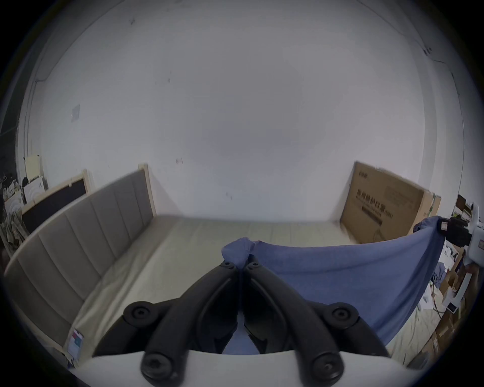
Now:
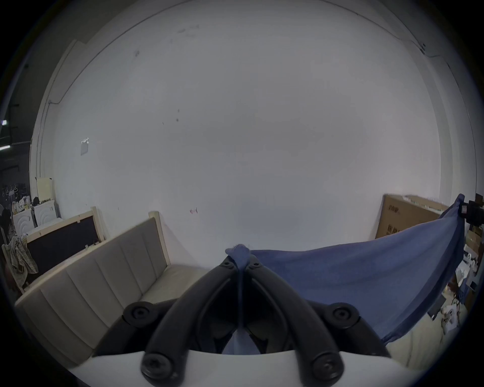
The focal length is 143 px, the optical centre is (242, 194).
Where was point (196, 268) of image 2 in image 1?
[180, 218]
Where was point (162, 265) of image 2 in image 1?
[149, 216]
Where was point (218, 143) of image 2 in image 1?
[204, 102]
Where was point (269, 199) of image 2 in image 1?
[245, 151]
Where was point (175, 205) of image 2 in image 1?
[162, 157]
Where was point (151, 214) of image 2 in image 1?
[140, 165]
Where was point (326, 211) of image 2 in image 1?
[297, 166]
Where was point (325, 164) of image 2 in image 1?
[297, 125]
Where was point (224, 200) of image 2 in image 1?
[206, 151]
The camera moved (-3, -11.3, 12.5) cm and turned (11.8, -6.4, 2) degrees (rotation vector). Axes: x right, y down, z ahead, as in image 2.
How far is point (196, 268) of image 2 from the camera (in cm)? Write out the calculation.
Same point in image 1: (180, 218)
Lens distortion: too large to triangulate
Depth: about 83.4 cm
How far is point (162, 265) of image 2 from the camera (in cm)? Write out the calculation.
Same point in image 1: (149, 216)
Lens distortion: too large to triangulate
Depth: about 78.0 cm
